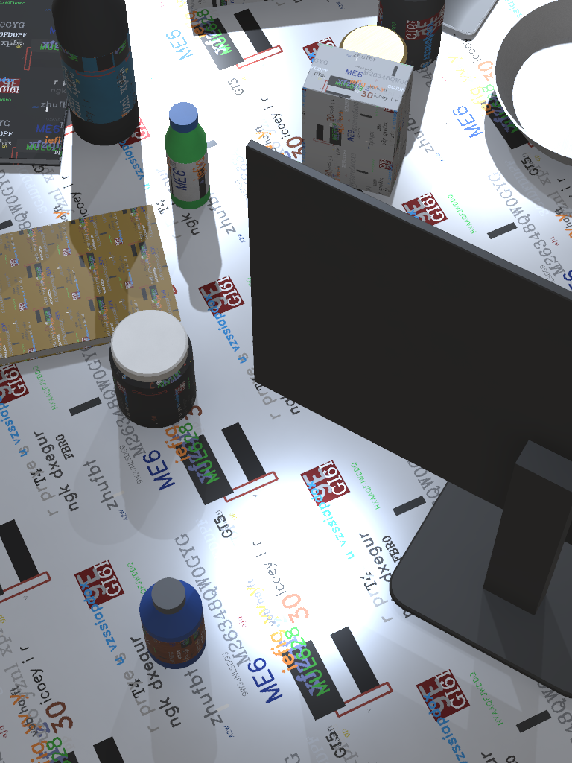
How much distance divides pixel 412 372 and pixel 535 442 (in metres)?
0.12

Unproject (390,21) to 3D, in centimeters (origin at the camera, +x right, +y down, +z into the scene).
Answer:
(11.6, -39.7, 188.6)

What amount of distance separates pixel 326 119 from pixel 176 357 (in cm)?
32.2

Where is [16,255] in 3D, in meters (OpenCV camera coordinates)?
(-0.286, -0.134, 1.814)

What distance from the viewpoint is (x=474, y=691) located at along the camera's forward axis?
1596 millimetres

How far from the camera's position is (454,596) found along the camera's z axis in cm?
163.1

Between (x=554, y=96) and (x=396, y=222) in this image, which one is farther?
(x=554, y=96)

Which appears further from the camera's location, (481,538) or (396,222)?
(481,538)

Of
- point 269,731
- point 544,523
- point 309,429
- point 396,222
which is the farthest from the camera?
point 309,429

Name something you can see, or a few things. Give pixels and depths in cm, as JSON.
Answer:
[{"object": "box", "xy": [356, 118], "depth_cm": 176.6}]

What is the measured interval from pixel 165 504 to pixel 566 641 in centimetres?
41.1

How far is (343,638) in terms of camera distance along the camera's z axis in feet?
5.32

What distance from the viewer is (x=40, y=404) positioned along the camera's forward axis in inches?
68.67

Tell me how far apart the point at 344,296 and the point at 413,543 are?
0.36 meters

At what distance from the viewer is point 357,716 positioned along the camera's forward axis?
1.58 meters

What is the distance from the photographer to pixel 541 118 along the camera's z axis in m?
1.91

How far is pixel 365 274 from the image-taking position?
1341 mm

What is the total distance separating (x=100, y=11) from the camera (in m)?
1.73
